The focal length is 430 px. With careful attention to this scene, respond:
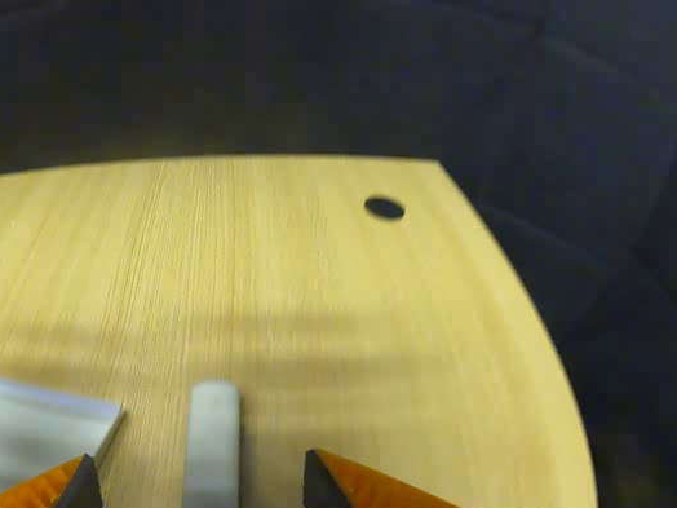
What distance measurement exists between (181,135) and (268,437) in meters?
0.403

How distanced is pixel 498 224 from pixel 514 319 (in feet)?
1.048

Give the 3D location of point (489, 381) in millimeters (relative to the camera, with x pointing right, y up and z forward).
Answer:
(127, -106, 302)

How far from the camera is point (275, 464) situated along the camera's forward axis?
22.7 cm

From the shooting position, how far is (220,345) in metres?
0.292

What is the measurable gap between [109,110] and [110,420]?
15.43 inches

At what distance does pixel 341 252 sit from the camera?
39.9 centimetres

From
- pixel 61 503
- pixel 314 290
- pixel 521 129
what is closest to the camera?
pixel 61 503

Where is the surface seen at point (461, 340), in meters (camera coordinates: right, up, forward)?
(0.108, -0.077, 0.333)

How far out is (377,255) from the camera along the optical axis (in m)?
0.404

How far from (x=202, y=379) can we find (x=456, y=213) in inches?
14.18

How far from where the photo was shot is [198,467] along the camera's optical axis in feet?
0.625

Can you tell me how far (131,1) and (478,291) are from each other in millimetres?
466

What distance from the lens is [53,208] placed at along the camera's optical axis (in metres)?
0.398

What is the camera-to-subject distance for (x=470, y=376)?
0.999 ft

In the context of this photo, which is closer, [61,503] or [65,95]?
[61,503]

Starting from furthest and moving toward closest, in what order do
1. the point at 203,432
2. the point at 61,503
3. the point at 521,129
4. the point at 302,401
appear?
the point at 521,129 → the point at 302,401 → the point at 203,432 → the point at 61,503

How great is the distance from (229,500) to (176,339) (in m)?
0.151

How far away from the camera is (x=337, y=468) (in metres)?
0.128

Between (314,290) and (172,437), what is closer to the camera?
(172,437)

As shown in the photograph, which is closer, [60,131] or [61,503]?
[61,503]

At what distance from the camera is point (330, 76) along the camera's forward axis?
43.8cm

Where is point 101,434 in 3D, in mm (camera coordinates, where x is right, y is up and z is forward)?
(-142, -132, 206)
